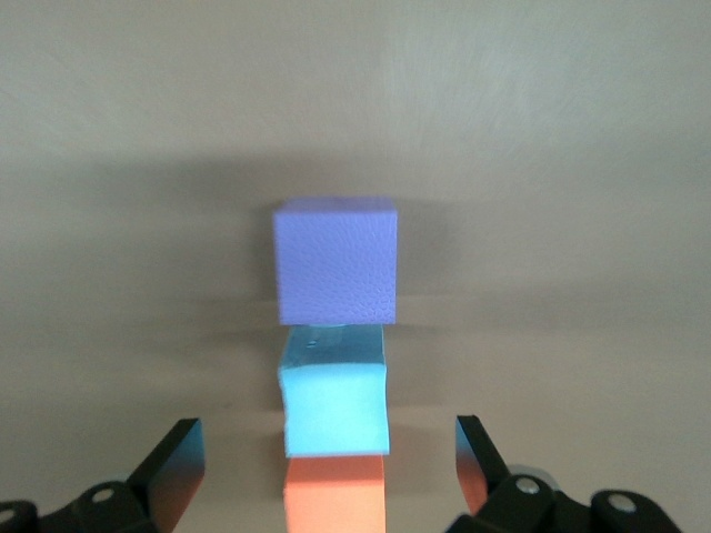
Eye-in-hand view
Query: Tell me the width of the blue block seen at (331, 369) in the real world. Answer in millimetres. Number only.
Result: 51
